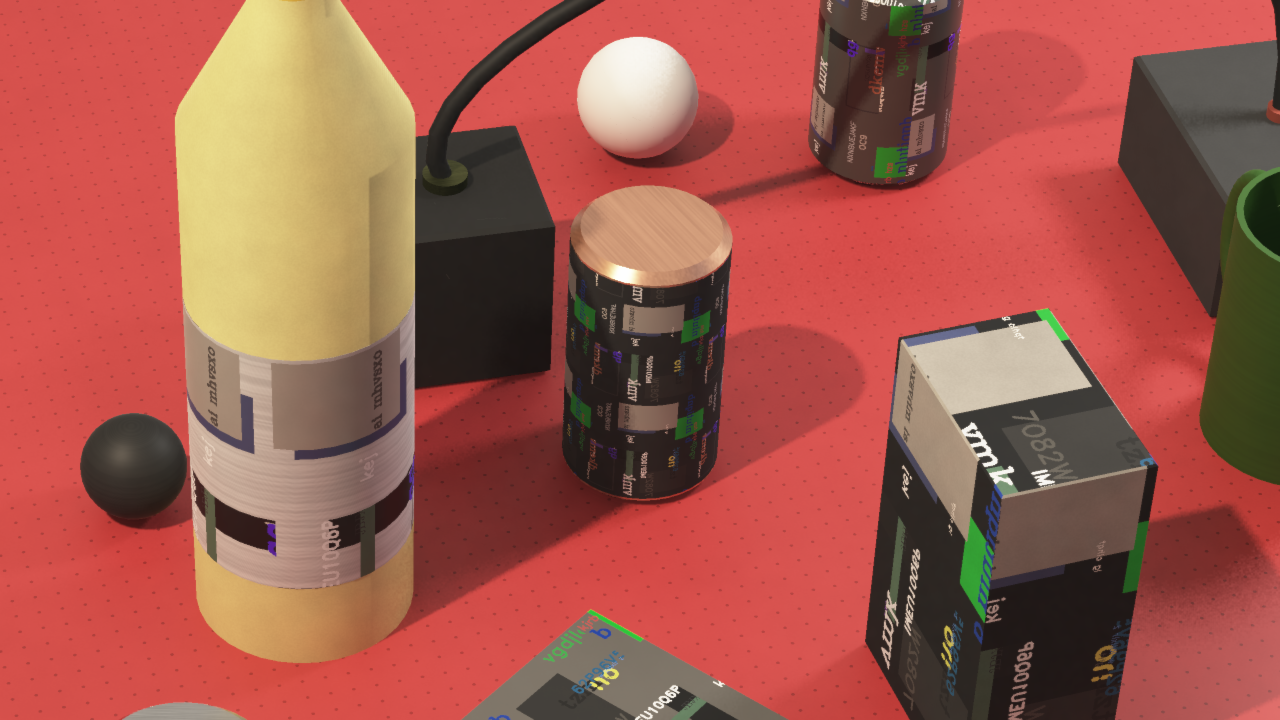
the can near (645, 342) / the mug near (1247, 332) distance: 0.26 metres.
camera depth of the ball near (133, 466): 1.50 metres.
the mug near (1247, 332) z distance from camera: 1.55 metres.
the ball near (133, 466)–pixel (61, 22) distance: 0.38 metres.
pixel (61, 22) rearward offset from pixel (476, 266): 0.24 metres.
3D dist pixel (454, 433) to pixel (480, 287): 0.06 metres.
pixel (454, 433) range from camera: 1.58 metres.
